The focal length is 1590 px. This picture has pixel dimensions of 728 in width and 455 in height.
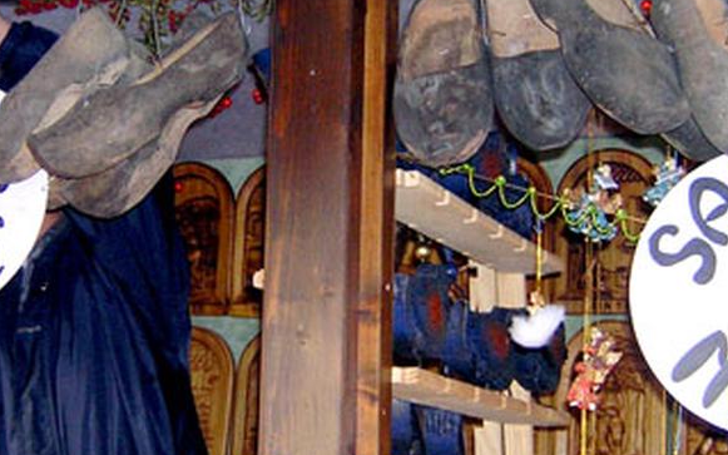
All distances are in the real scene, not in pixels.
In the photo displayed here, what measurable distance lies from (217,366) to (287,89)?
120 inches

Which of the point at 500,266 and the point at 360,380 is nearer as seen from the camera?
the point at 360,380

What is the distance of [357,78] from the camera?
2465mm

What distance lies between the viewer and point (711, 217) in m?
2.62

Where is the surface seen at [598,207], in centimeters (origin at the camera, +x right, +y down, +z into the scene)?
(50, -4, 337)

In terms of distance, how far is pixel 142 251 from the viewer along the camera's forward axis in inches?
155

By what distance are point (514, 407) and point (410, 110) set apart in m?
1.03

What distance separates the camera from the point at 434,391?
2.93 metres

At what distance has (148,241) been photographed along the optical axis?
3.94 m

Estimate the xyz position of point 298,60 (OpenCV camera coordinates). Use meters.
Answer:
(-0.10, -0.26, 2.46)

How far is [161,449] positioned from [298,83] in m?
1.61

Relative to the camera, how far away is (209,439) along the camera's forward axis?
532cm

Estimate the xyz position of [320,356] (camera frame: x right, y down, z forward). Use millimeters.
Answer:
(-65, 191, 2358)

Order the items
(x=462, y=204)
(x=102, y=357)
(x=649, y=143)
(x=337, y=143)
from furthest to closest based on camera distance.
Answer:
(x=649, y=143) → (x=102, y=357) → (x=462, y=204) → (x=337, y=143)

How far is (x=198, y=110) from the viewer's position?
292 centimetres

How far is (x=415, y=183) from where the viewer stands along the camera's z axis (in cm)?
288

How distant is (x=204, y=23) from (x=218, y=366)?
8.55 feet

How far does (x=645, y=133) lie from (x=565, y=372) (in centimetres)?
233

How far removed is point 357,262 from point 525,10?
0.68m

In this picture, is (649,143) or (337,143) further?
(649,143)

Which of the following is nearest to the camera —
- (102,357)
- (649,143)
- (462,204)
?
(462,204)

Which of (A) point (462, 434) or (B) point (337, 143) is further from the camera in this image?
(A) point (462, 434)

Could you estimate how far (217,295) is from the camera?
5426 mm
